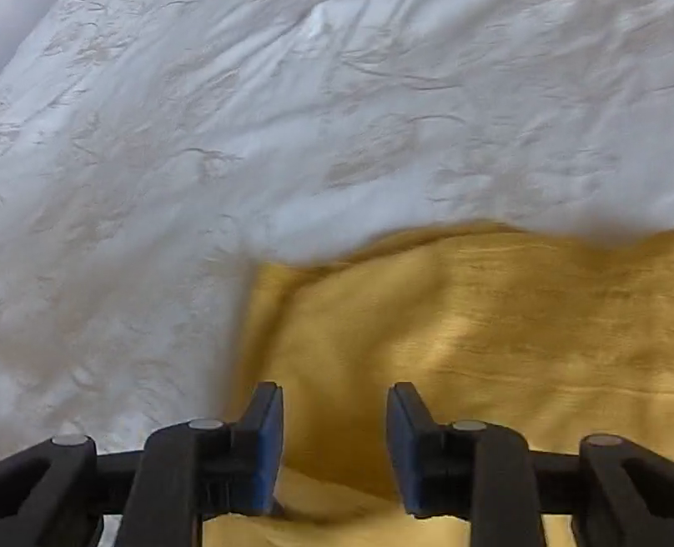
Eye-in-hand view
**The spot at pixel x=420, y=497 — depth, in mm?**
98 mm

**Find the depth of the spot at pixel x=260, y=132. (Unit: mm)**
410 mm

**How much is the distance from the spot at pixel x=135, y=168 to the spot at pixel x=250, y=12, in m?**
0.174 m

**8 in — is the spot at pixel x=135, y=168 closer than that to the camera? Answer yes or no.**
No

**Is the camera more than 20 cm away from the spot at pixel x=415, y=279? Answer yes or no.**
Yes

